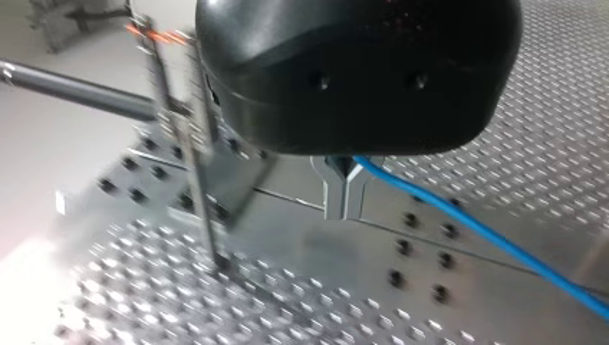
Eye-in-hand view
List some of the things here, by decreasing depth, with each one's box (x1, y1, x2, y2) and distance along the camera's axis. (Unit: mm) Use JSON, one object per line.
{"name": "black metal tube", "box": [0, 59, 157, 122], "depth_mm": 514}
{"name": "black bolt", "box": [151, 165, 167, 180], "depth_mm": 375}
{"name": "black bolt", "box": [98, 178, 116, 193], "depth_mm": 360}
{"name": "black bolt", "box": [129, 188, 145, 203], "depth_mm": 353}
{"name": "black bolt", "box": [404, 213, 418, 227], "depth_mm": 344}
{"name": "black bolt", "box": [180, 193, 194, 211], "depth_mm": 343}
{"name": "black bolt", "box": [213, 203, 230, 221], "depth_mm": 339}
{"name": "black bolt", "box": [442, 224, 458, 239], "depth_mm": 337}
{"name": "black bolt", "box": [396, 239, 412, 256], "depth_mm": 322}
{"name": "black bolt", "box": [438, 252, 455, 269], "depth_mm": 318}
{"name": "black bolt", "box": [388, 270, 405, 289], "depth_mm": 301}
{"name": "black bolt", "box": [432, 285, 448, 303], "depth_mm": 295}

